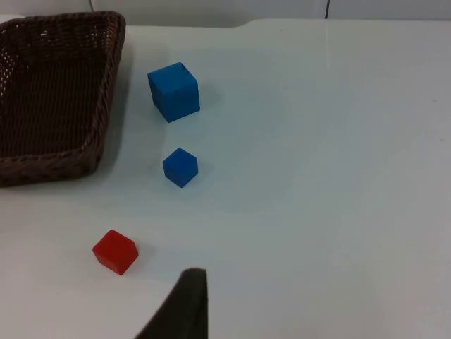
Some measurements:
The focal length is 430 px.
The z-distance from the camera to the red cube at 115,251 is 41.4cm.
Checking the small blue cube at 181,167 against the basket, the one with less depth is the small blue cube.
The distance separating the red cube at 115,251 and the large blue cube at 173,92 is roughly 21.9cm.
The red cube at 115,251 is roughly 4.0cm across.
To fit around the small blue cube at 181,167, the fingers should spread 4.1cm.
The distance between the lens and the large blue cube at 173,92 is 53.5cm.
